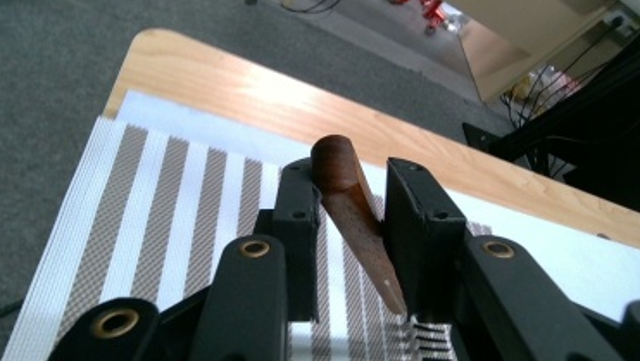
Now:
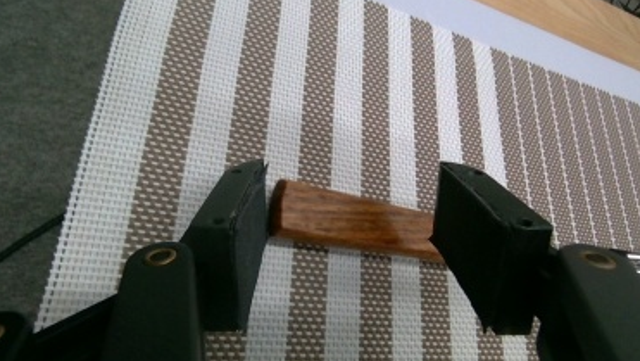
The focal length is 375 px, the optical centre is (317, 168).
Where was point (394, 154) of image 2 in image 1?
hidden
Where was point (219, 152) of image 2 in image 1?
[130, 271]
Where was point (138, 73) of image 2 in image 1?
[79, 220]
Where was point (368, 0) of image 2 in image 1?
[248, 159]
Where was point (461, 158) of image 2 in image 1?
hidden
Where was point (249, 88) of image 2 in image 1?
[156, 226]
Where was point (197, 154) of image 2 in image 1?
[114, 273]
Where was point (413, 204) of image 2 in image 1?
hidden
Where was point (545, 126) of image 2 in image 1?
hidden
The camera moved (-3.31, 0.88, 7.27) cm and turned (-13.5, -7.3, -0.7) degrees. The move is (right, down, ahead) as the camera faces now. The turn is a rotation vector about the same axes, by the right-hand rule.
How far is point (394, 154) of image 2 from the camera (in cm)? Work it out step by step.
Same point in image 1: hidden, so can't triangulate
Estimated depth ≈ 13.4 cm
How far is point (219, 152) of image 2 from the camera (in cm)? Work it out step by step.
Same point in image 1: (130, 271)
Lens distortion: small
Corrected for the turn = (130, 271) rotated by (13.5, 7.3, 0.7) degrees = (191, 175)
Shift in x = 191 - 219 = -28 px
Pixels from centre = 191 - 317 = -126 px
Depth = (focal length × move right - pixels from centre × move ahead) / shift = (375 × (-3.31) - (-126) × 7.27) / (-28) = (-1241.25 - (-916.02)) / (-28) = -325.23 / (-28) = 11.6 cm
